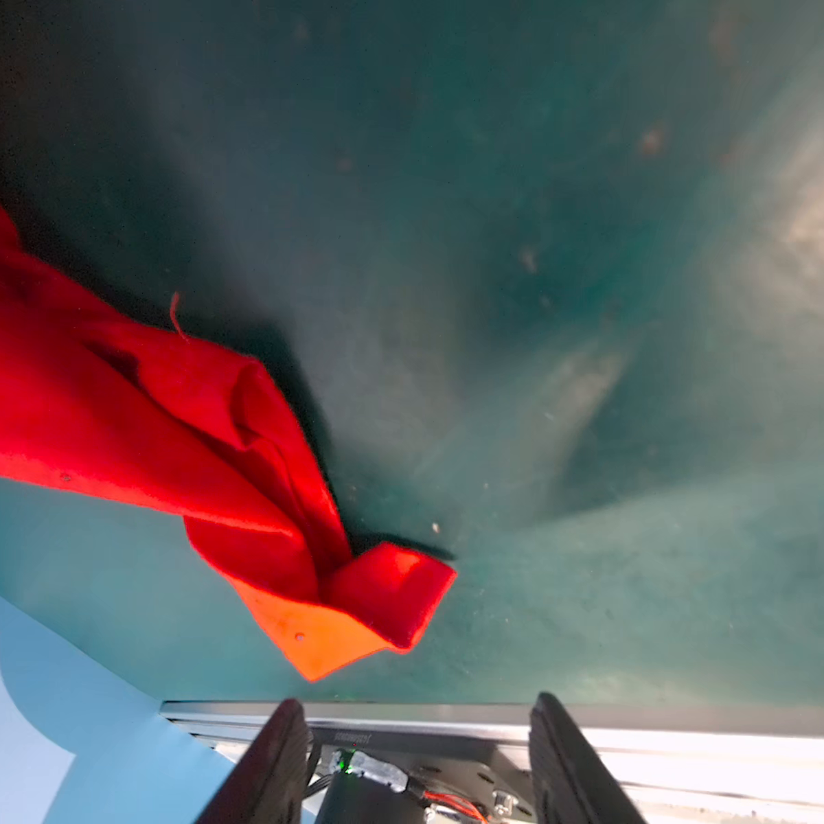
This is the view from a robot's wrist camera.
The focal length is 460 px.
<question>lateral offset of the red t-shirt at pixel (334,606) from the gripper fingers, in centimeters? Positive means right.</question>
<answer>-2.0</answer>
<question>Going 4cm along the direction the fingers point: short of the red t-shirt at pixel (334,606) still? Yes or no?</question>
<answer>No.</answer>
